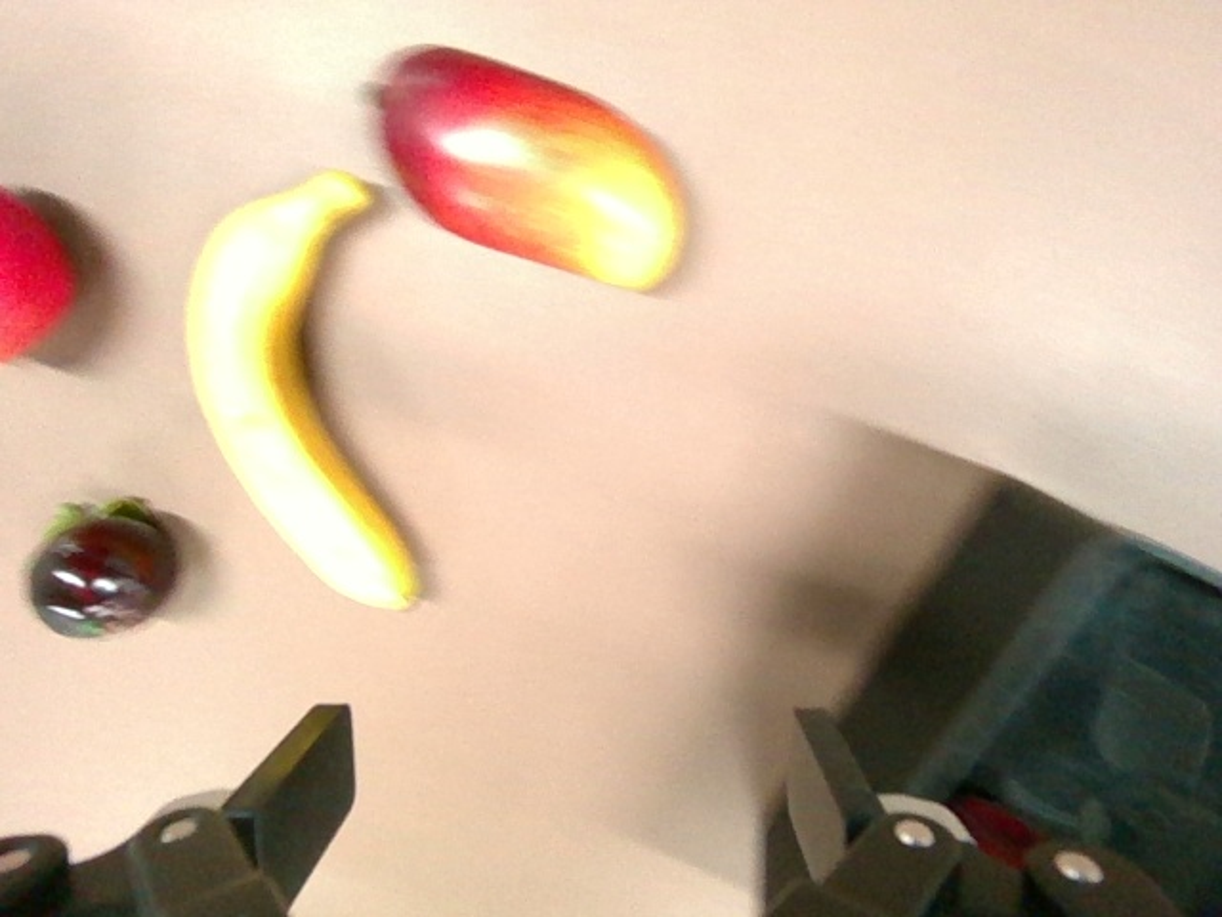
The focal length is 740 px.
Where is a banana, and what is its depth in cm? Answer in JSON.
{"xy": [256, 268], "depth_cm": 30.0}
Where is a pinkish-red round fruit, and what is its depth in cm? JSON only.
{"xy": [35, 268], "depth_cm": 30.7}
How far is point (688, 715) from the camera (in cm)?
37.1
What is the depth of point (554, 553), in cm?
35.4
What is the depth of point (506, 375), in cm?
33.2
